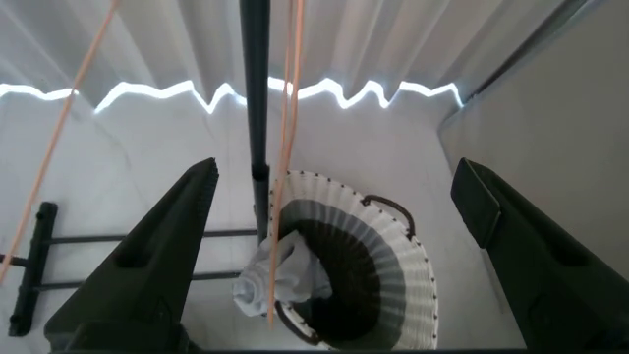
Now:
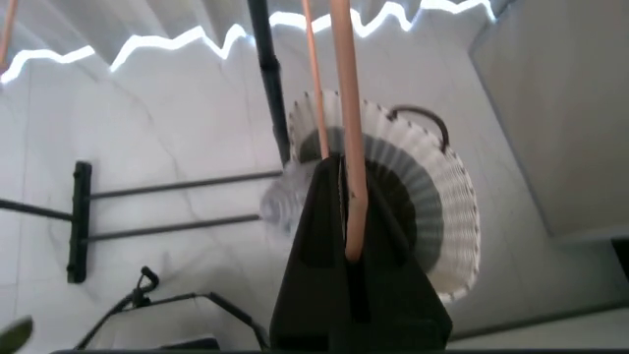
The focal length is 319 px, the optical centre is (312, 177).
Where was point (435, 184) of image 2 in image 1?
[400, 263]
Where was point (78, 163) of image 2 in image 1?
[43, 204]
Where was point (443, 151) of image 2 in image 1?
[409, 238]
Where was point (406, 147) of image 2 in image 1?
[375, 226]
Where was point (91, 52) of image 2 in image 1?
[75, 93]
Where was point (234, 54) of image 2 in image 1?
[220, 110]
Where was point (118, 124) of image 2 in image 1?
[93, 167]
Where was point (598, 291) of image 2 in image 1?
out of view
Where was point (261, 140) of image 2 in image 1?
[238, 196]
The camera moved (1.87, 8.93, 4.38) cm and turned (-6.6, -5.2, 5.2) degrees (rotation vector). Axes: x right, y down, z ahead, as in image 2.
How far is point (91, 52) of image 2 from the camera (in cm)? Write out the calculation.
In image 1: (75, 93)
Lens distortion: small
Without the rotation = (75, 93) rotated by (6.6, 5.2, -5.2) degrees = (103, 79)
Shift in y = 79 − 52 = 27 px
Pixels from centre = 79 − 177 = -98 px
Depth = (focal length × move down − pixels from centre × move ahead) / shift = (319 × 8.93 − (-98) × 4.38) / 27 = (2848.67 − (-429.24)) / 27 = 3277.91 / 27 = 121.4 cm
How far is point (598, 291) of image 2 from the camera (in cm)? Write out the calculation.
In image 1: out of view, so can't triangulate
Depth by eye ≈ 104.5 cm
